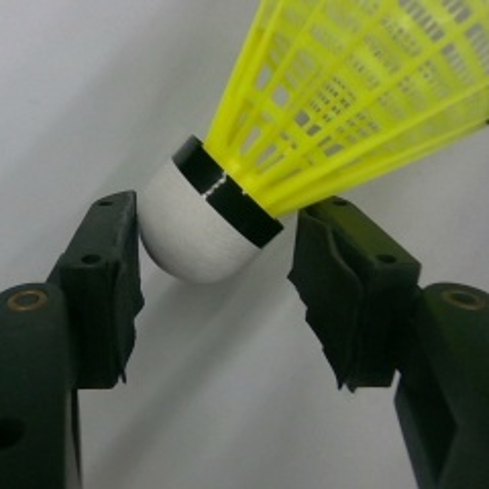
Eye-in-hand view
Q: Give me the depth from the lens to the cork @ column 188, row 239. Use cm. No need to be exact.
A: 8 cm.
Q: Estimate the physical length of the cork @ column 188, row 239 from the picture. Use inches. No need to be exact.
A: 1 in.
